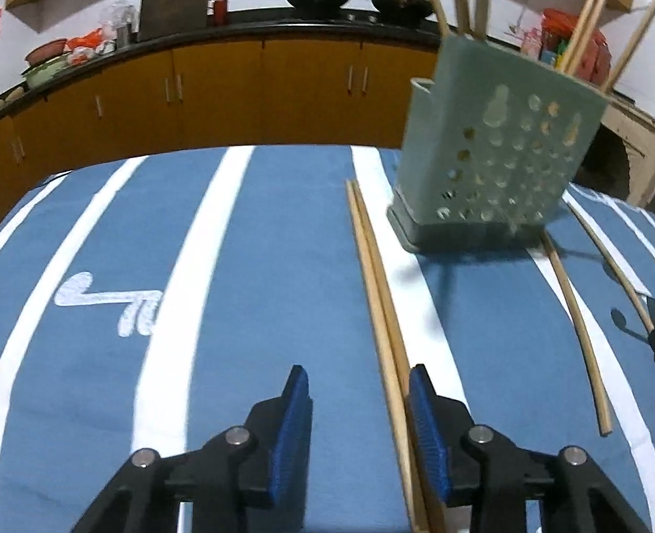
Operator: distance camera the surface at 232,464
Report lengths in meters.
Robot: Roughly 0.065m
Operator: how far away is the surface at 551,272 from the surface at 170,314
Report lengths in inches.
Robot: Roughly 10.5in
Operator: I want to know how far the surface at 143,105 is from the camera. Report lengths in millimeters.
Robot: Roughly 1114mm
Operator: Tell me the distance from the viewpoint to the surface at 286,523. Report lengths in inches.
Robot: Roughly 3.7in
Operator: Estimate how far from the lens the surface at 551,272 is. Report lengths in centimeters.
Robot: Roughly 20.9cm
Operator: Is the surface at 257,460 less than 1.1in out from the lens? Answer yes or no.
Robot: No
